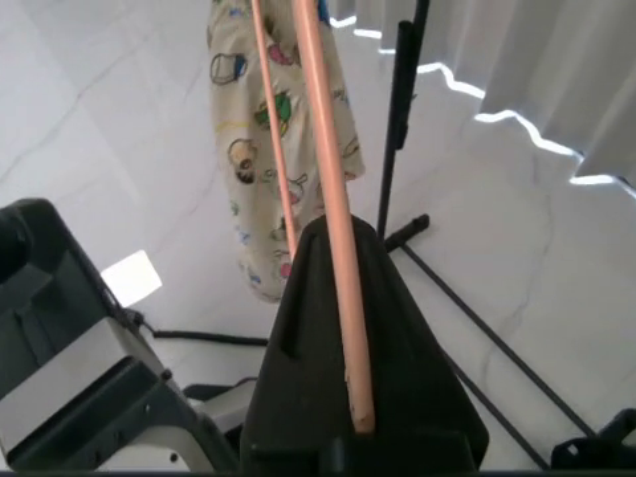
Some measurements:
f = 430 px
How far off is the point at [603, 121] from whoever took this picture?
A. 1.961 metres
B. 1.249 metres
B
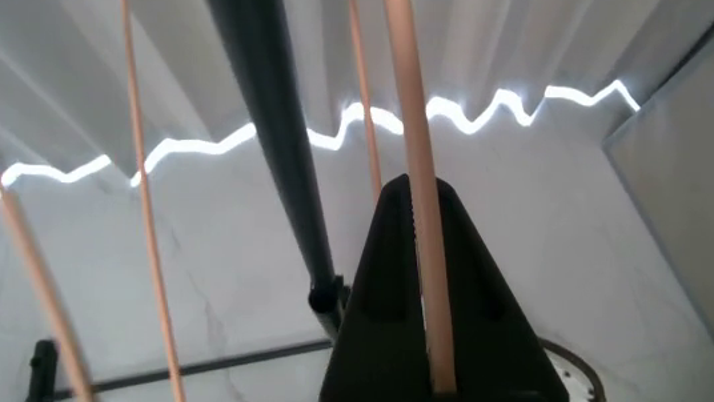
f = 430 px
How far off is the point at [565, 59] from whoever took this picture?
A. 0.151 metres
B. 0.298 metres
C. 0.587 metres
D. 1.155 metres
D
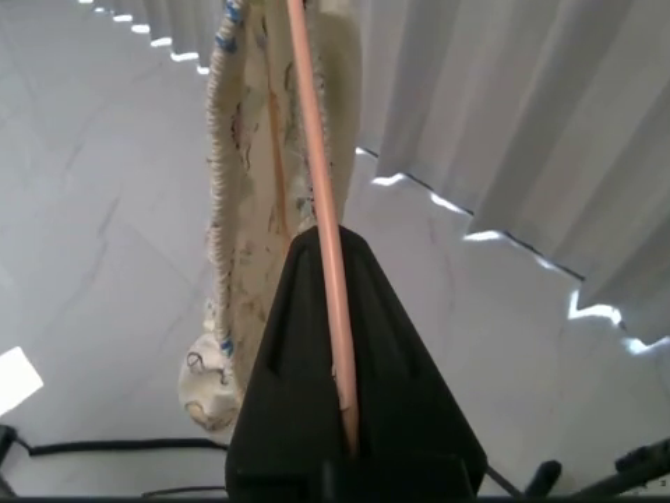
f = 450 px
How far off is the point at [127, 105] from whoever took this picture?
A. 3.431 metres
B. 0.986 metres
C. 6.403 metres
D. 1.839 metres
D
